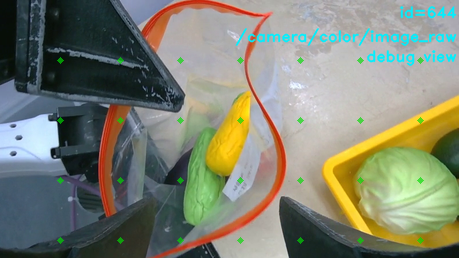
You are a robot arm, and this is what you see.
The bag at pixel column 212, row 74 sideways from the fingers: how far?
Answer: left: 0.5 cm
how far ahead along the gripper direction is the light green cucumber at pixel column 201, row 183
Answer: roughly 8.3 cm
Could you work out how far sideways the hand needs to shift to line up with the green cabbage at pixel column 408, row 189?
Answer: right: 19.8 cm
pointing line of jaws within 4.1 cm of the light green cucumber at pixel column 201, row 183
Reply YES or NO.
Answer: NO
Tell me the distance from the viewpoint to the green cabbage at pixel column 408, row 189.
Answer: roughly 25.4 cm
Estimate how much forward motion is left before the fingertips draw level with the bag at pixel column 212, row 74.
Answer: roughly 32.9 cm
